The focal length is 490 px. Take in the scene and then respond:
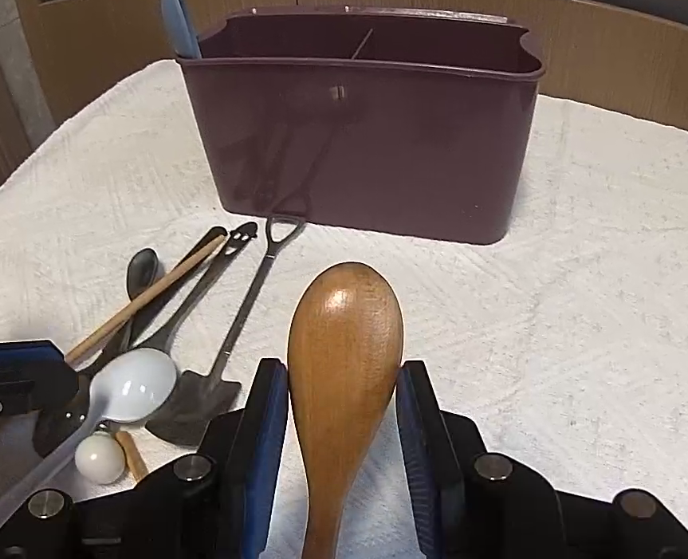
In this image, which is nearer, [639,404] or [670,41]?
[639,404]

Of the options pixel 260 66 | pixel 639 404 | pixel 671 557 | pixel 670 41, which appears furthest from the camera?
pixel 670 41

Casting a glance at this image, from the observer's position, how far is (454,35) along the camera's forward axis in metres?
0.251

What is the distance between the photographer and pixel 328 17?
0.263m

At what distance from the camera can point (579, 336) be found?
22.0cm

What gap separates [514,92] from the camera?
197 millimetres

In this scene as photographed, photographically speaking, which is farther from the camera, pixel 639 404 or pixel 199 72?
pixel 199 72

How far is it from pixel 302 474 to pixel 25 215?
11.34 inches

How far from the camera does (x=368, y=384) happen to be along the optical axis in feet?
0.381

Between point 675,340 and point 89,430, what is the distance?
0.289 m

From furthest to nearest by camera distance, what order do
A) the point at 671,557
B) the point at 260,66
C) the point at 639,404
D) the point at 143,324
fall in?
the point at 143,324 > the point at 260,66 > the point at 639,404 > the point at 671,557

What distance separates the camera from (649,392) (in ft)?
0.635

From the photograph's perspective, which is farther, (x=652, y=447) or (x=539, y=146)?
(x=539, y=146)

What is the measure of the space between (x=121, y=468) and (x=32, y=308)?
12.8 cm

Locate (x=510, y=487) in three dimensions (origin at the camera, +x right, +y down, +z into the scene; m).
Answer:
(0.028, 0.035, 0.074)

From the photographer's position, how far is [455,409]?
0.201 metres

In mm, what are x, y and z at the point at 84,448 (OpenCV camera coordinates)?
(-113, 76, 186)

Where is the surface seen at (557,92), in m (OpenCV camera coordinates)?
(0.193, -0.165, 0.390)

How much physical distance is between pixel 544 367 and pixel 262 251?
162mm

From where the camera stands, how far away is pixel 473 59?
0.840 feet

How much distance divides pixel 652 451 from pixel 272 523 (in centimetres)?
16.1

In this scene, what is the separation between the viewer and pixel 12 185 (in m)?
0.345

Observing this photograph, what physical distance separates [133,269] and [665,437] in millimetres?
281
